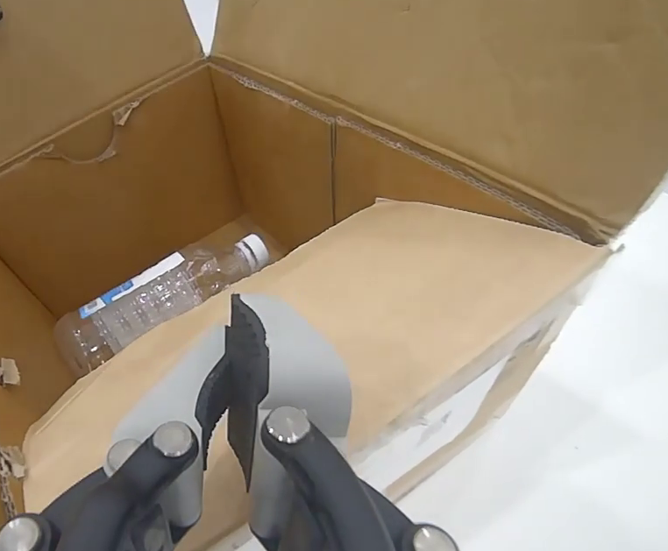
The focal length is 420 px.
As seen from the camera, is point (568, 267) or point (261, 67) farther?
point (261, 67)

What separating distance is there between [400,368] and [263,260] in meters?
0.222

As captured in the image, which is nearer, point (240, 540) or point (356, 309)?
point (240, 540)

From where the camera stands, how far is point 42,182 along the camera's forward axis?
11.30 inches

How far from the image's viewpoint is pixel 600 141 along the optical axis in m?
0.179

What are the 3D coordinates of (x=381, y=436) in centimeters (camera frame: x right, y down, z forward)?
(1.5, 5.1, 13.5)

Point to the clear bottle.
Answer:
(155, 303)

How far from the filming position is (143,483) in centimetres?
6.6

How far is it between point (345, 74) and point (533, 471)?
26.0cm

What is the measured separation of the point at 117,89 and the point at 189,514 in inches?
12.51

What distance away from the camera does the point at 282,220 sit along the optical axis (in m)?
0.361

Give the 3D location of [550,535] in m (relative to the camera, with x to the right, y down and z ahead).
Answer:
(0.125, 0.148, 0.248)

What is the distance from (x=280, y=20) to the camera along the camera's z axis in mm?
269

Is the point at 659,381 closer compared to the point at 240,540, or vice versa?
the point at 240,540

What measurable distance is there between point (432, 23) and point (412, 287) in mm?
124

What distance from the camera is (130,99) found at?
0.304m

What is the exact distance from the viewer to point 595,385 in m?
0.308

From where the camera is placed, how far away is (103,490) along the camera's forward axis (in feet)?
0.204
